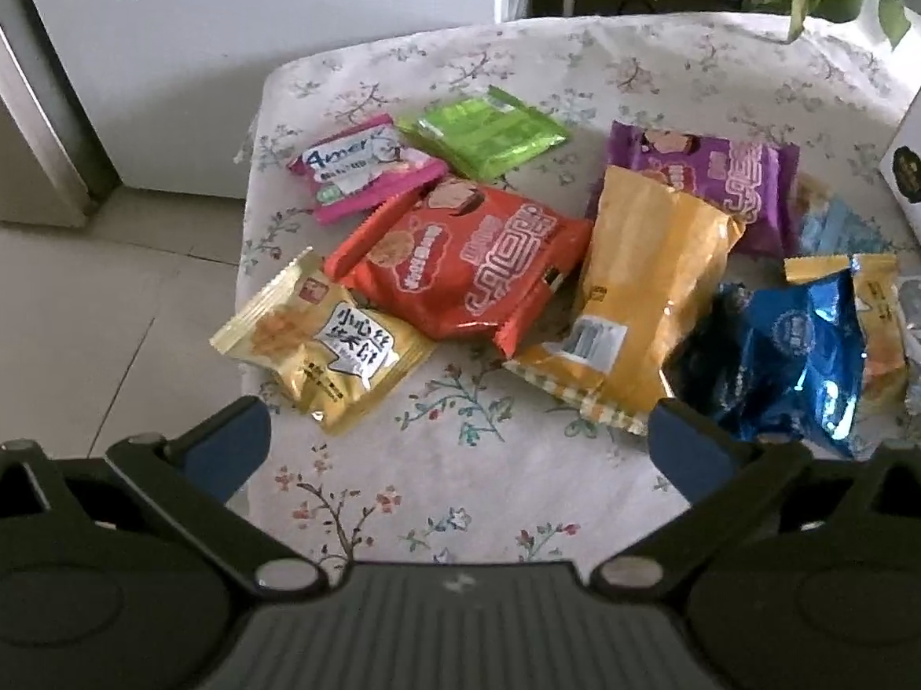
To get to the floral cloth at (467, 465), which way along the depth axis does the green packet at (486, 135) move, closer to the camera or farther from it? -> closer
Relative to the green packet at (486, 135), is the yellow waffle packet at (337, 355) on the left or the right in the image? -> left
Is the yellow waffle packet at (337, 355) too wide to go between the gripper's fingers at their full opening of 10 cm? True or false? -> false
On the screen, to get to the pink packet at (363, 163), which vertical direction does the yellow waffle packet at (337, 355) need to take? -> up
